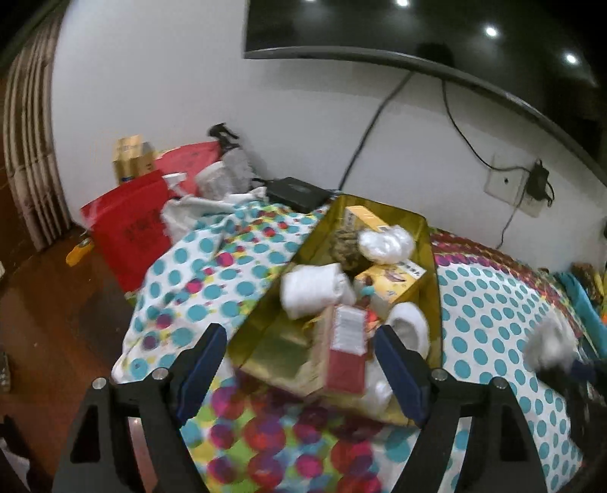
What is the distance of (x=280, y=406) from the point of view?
163 millimetres

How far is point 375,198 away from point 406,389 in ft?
1.49

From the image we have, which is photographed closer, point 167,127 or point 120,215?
point 120,215

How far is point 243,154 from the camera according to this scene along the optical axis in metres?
0.47

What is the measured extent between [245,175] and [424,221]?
1.215 feet

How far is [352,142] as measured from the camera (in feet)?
1.38

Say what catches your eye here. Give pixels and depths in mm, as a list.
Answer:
- black box (297, 192): 447 mm
- red barcoded box (347, 352): 128 mm
- red bag (128, 227): 281 mm
- rolled white sock (315, 289): 204 mm
- spray bottle (231, 152): 455 mm
- gold tray (423, 248): 309 mm

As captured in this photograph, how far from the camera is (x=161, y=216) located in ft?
1.11

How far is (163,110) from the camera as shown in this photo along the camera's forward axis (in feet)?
1.67

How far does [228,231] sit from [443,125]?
448 mm

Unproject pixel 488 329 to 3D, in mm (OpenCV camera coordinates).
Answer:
(253, 92, 226)

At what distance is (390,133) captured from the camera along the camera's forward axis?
38.2cm

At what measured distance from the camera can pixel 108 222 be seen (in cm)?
24.6

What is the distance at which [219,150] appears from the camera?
1.555ft

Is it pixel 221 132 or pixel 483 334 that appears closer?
pixel 483 334

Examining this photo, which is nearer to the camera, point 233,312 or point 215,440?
point 215,440

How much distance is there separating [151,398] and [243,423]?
124mm

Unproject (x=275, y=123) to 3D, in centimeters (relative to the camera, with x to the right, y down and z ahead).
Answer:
(-5.3, -30.7, 45.1)
